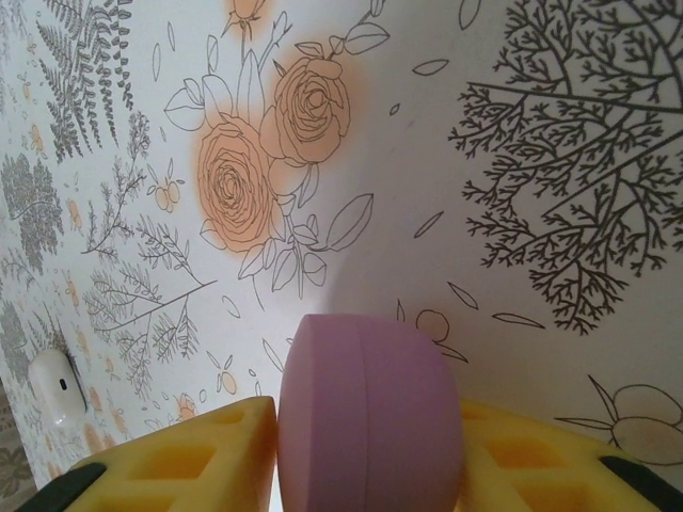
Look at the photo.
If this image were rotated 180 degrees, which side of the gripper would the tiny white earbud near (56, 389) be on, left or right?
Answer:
right
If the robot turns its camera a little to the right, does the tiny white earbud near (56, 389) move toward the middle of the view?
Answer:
no
